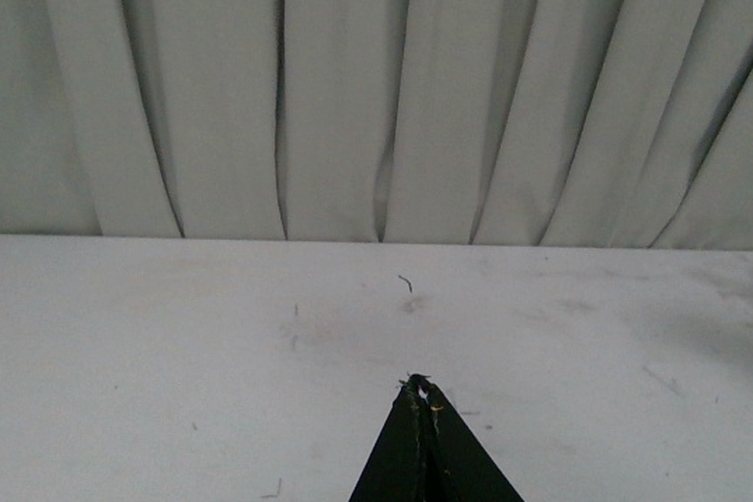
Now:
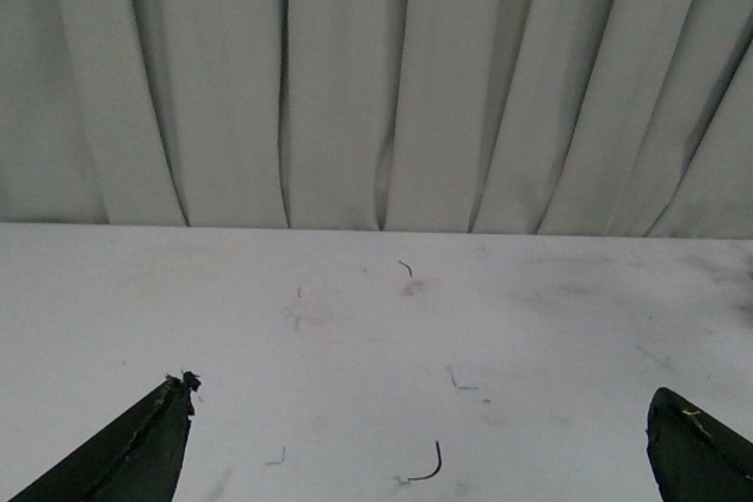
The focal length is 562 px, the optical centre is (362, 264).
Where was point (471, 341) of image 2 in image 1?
[473, 361]
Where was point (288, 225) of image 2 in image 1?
[285, 236]
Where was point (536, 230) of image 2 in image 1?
[538, 242]
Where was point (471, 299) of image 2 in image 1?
[473, 316]
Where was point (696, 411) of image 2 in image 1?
on the gripper
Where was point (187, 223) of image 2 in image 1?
[182, 235]
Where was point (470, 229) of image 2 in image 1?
[471, 240]
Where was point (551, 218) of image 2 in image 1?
[554, 229]
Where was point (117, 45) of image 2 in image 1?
[108, 55]
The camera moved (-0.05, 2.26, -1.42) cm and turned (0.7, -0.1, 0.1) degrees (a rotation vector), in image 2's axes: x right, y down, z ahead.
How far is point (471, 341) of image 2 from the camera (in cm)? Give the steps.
In image 1: (473, 361)
Lens distortion: small
Without the rotation = (473, 361) rotated by (-0.7, 0.1, -0.1) degrees = (474, 368)
Parallax in y = 368 - 341 = 27 px
Pixels from centre = 368 - 264 = 104 px
Depth = (focal length * move down - pixels from centre * move ahead) / parallax = (562 * 2.26 - 104 * (-1.42)) / 27 = (1270.12 - (-147.68)) / 27 = 1417.8 / 27 = 52.5 cm
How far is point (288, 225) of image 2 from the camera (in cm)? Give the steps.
In image 1: (285, 236)
Lens distortion: small
Without the rotation = (285, 236) rotated by (-0.7, 0.1, -0.1) degrees = (286, 243)
Parallax in y = 243 - 225 = 18 px
Pixels from centre = 243 - 264 = -21 px
Depth = (focal length * move down - pixels from centre * move ahead) / parallax = (562 * 2.26 - (-21) * (-1.42)) / 18 = (1270.12 - 29.82) / 18 = 1240.3 / 18 = 68.9 cm
